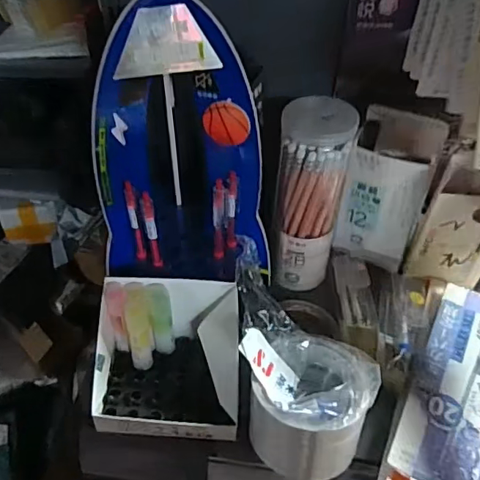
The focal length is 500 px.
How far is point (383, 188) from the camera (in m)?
0.507
